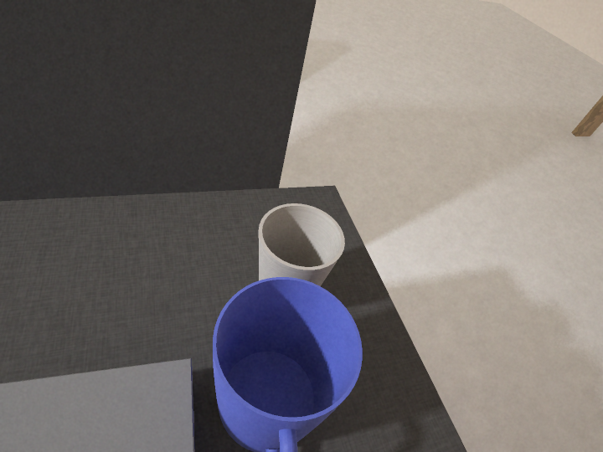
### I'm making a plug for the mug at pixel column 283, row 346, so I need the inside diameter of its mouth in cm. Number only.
9.0

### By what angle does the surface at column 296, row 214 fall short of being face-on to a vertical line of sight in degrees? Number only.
83

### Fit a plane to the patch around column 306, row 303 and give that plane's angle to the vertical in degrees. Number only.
2

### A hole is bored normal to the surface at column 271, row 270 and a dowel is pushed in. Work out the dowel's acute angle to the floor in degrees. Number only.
7

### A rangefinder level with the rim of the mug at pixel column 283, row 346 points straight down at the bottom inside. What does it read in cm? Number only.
10.5

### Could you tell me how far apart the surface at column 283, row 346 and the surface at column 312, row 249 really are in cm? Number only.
9.4

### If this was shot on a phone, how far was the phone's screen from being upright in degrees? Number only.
46

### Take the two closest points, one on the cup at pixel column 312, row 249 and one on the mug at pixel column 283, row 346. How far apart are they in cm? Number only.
1.8

